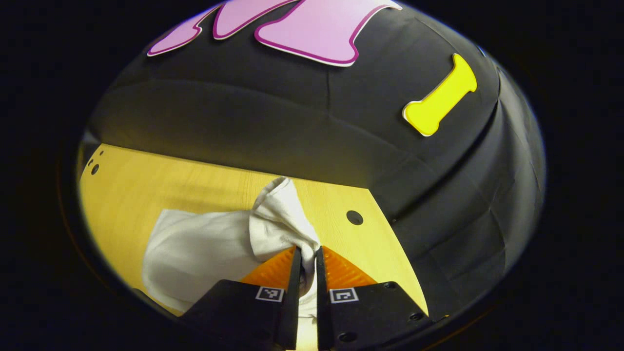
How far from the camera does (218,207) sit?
273 millimetres

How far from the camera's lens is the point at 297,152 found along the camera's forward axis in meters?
0.321

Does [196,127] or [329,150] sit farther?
[329,150]

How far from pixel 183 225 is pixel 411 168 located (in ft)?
1.851

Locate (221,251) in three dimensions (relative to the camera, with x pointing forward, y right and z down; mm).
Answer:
(174, -130, 118)

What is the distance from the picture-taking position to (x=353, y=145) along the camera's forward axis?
31.0cm

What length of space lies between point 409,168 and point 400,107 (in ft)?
0.785

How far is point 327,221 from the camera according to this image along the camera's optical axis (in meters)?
0.352

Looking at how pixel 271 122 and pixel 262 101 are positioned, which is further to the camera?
pixel 271 122

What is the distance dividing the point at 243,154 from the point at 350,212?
0.314 meters

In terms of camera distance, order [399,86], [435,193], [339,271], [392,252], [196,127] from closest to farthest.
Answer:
[339,271] → [399,86] → [196,127] → [392,252] → [435,193]

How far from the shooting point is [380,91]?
0.646 feet

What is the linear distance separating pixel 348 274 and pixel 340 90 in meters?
0.252

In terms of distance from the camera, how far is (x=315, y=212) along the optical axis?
0.359m

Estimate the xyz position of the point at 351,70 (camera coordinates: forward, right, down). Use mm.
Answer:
(166, 57, -175)

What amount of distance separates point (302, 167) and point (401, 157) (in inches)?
10.07

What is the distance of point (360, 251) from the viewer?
12.11 inches

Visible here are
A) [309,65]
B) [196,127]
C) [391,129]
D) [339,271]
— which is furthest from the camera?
[391,129]

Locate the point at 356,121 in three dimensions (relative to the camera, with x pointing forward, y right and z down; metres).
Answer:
(0.254, 0.081, -0.117)

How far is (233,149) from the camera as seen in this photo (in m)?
0.293

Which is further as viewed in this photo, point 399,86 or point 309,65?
point 399,86

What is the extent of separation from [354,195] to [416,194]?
0.275 m

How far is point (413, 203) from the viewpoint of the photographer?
1.719 ft
